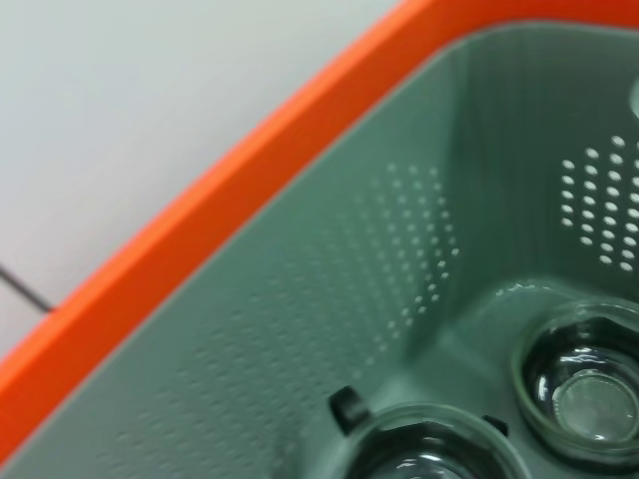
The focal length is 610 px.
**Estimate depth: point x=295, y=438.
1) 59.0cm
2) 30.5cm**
2) 30.5cm

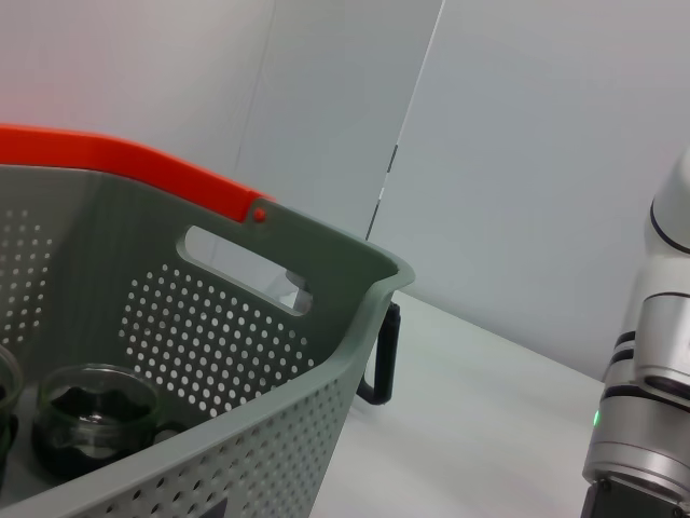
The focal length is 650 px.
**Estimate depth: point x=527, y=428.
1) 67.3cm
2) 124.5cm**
1) 67.3cm

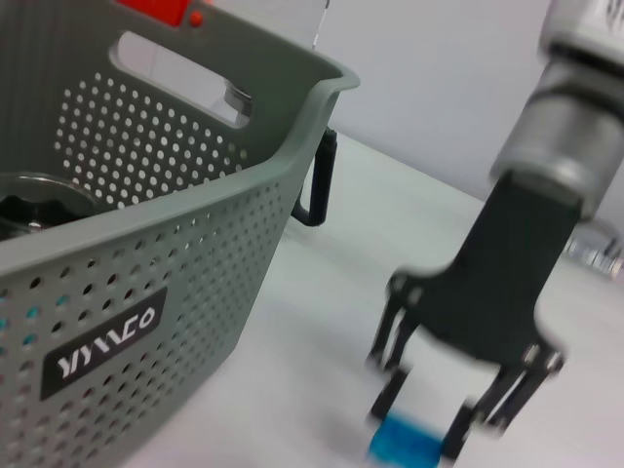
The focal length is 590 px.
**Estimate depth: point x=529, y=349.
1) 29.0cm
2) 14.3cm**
1) 29.0cm

